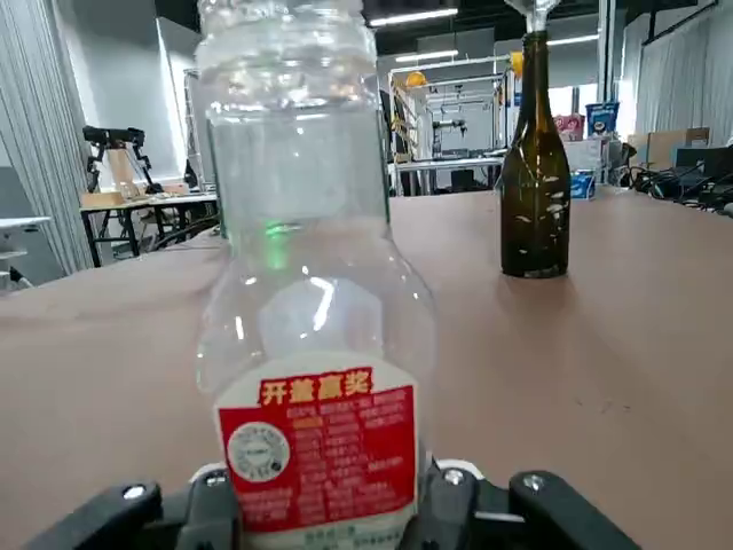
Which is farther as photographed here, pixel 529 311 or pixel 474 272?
pixel 474 272

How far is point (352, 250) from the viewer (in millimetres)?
110

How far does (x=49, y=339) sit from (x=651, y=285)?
68.0 cm

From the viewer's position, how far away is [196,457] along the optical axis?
10.49 inches

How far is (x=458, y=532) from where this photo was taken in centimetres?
9.3

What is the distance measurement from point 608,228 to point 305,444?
0.887m

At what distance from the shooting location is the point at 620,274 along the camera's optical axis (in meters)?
0.559

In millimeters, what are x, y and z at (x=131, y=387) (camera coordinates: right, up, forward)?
(-194, -91, 361)

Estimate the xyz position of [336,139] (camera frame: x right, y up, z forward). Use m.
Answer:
(-0.008, 0.033, 0.106)

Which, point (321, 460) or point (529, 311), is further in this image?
point (529, 311)

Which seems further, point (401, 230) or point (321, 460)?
point (401, 230)

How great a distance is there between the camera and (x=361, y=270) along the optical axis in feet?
0.357

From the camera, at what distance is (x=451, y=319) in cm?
45.6

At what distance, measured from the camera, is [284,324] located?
0.330ft

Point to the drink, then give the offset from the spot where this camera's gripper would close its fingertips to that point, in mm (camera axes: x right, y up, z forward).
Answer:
(308, 287), offset (-5, 52, -51)

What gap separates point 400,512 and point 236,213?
0.076 metres

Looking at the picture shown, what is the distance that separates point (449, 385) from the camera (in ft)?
1.070

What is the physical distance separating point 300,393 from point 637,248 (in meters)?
0.732
